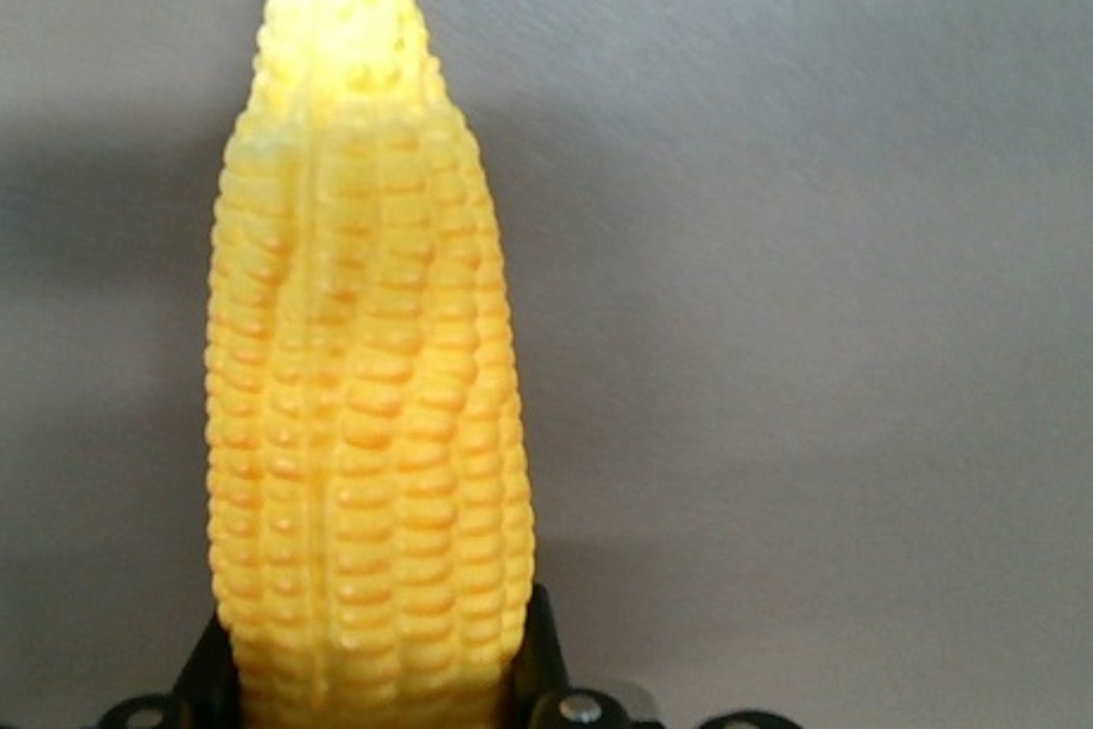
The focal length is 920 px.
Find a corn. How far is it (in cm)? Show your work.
Location: (371, 502)
Endpoints: (206, 380), (515, 373)
Apparent span = √((515 − 206)² + (380 − 373)²) = 309 px
Physical span ≈ 4.1 cm
Distance from the camera = focal length × physical span ÷ apparent span = 920 × 4.1 ÷ 309 = 12.2 cm
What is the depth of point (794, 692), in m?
0.174
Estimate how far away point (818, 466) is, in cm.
16.5
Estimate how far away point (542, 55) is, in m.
0.148
